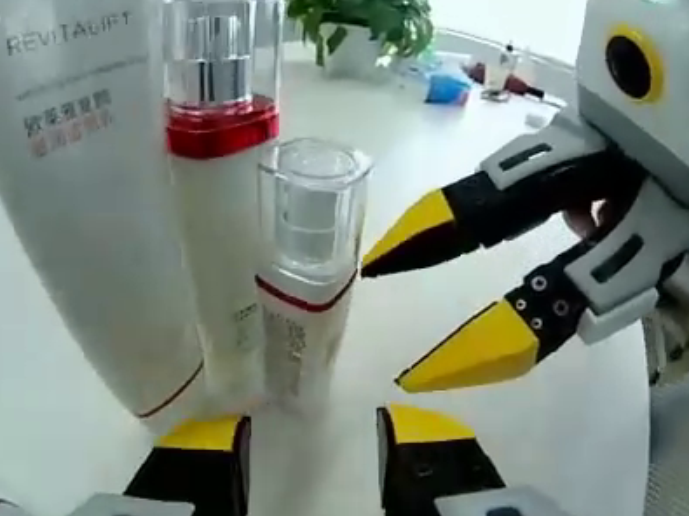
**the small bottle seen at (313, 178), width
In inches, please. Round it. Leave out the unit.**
1

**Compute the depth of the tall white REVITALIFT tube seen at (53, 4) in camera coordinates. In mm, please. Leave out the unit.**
49

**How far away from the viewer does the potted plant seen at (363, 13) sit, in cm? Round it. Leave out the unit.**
70

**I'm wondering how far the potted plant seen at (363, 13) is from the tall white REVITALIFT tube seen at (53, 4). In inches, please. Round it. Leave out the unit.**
32

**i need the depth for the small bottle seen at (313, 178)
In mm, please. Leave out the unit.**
97

